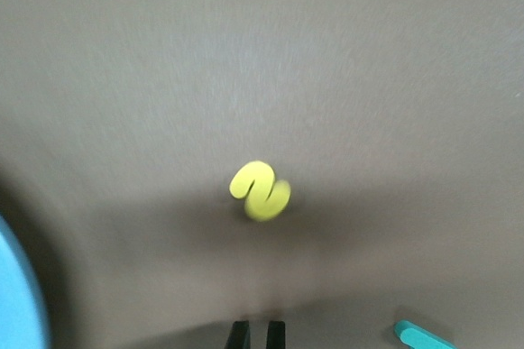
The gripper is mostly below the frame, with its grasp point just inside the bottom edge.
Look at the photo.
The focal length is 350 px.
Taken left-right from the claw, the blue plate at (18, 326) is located 9.5 cm left.
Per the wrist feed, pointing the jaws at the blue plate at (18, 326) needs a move up.
